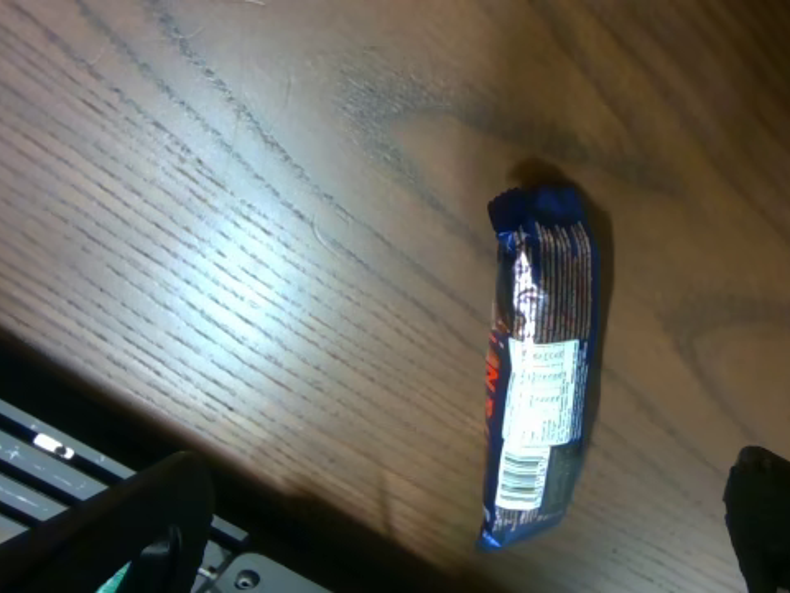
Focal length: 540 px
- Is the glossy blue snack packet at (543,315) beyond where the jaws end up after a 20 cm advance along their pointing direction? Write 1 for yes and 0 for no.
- 0
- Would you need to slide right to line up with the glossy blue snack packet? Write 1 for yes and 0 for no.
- 1
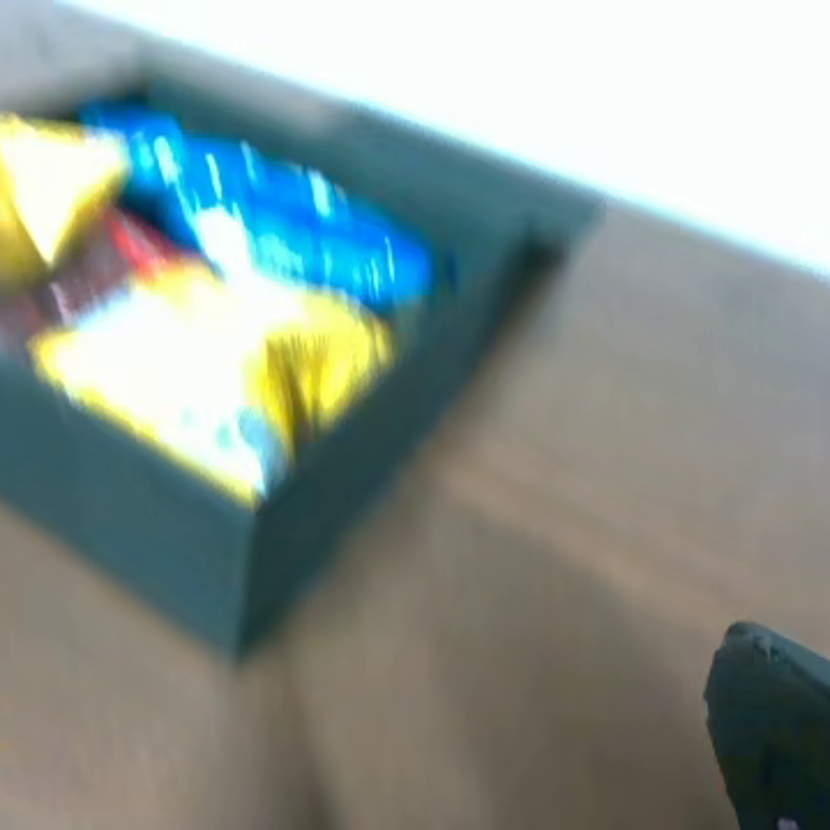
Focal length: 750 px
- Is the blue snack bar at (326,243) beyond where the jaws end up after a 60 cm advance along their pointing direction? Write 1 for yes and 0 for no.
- 0
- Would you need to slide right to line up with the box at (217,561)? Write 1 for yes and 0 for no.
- 0
